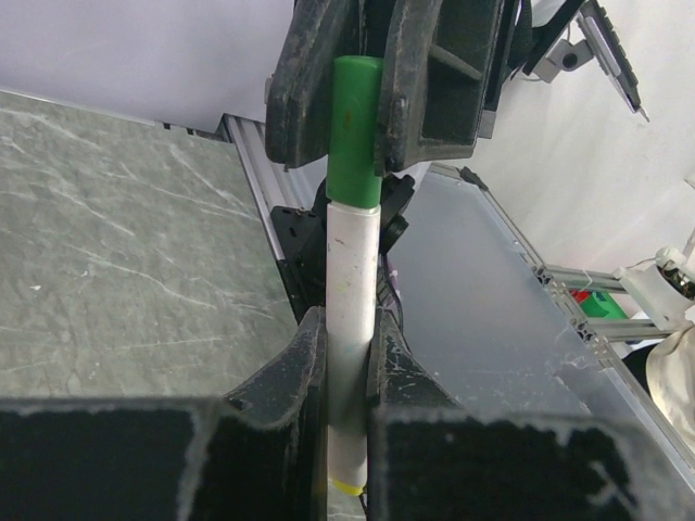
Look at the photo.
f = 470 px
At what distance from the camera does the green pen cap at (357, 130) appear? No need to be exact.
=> 9 cm
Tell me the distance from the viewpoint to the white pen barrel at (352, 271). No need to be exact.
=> 11 cm
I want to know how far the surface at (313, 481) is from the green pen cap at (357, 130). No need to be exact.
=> 6 cm
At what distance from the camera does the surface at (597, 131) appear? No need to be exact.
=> 139 cm
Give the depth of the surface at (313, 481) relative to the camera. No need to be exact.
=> 6 cm
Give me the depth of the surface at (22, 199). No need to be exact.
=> 41 cm
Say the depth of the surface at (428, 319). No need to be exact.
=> 57 cm
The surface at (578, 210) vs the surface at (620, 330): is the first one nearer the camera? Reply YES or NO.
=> NO
